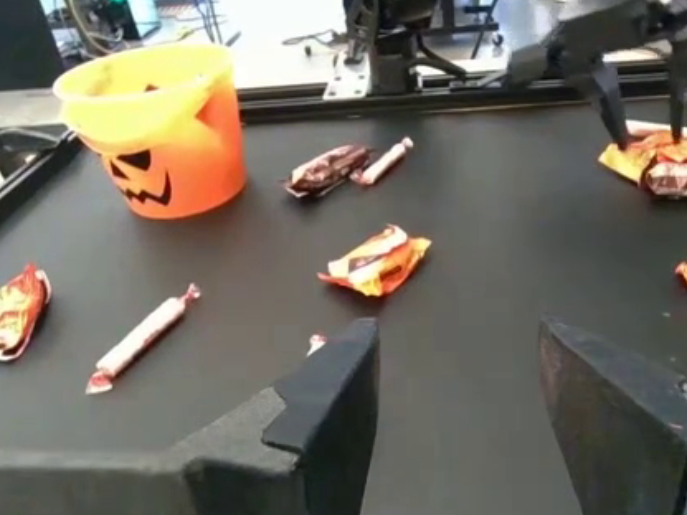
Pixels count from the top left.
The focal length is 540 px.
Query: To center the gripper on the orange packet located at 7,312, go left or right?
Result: Left
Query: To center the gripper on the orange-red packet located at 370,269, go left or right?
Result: Left
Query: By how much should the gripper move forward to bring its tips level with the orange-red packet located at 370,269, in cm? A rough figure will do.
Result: Roughly 24 cm
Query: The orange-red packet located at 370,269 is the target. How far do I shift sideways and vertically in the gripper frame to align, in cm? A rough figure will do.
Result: Left 4 cm, down 8 cm
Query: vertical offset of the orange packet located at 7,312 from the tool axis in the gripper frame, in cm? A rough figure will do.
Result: Down 10 cm
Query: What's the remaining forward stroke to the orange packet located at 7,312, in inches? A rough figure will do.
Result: Roughly 9 in
